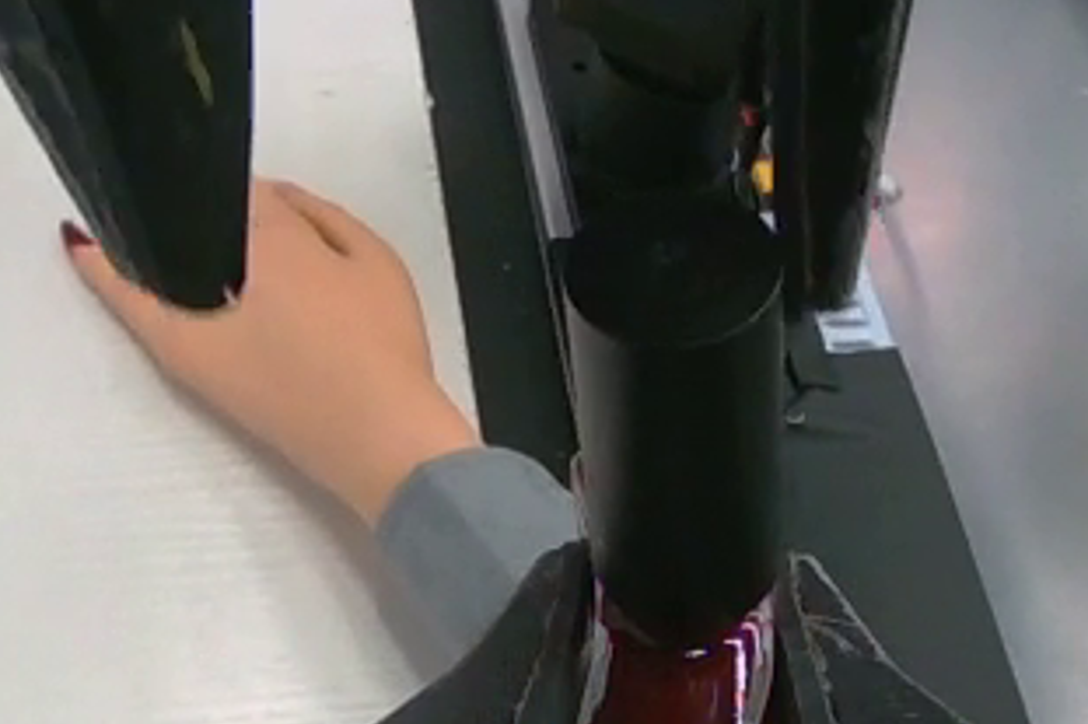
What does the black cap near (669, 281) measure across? About 1.4 cm.
